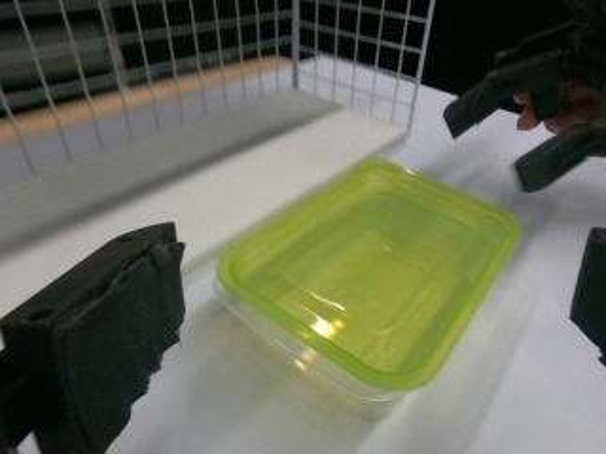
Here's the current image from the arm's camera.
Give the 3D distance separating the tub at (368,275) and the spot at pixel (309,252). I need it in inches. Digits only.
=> 1.6
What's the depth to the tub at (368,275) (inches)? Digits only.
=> 10.3
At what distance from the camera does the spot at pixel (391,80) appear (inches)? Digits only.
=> 21.6
